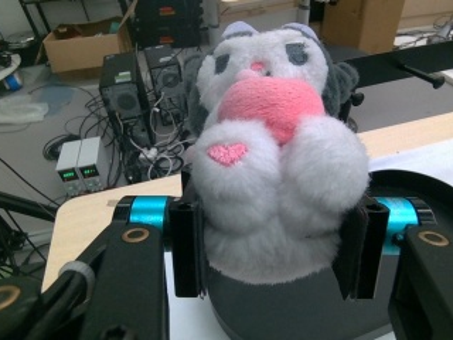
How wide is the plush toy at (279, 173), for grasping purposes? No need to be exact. 4 cm
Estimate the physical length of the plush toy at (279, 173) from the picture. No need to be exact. 7 cm
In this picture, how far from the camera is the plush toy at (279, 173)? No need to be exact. 8 cm
